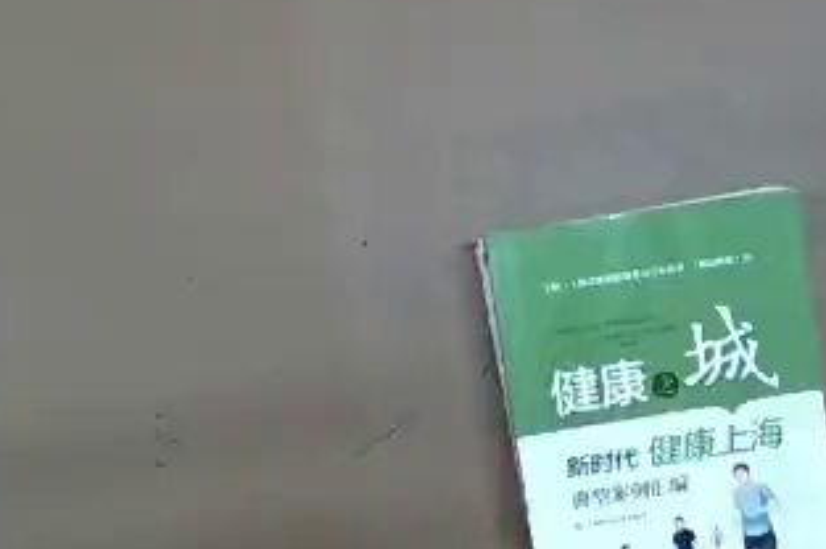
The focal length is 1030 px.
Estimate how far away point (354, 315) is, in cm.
59.8
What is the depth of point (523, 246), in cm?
55.7
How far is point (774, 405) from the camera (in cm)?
56.4
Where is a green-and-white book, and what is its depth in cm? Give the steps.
Pixel: (671, 415)
Endpoints: (514, 450), (824, 402)
Size in the image = √((824 − 514)² + (450 − 402)²) = 314 px
True size ≈ 17.4 cm
Distance from the camera = focal length × true size ÷ size in the image = 1030 × 17.4 ÷ 314 = 57.1 cm
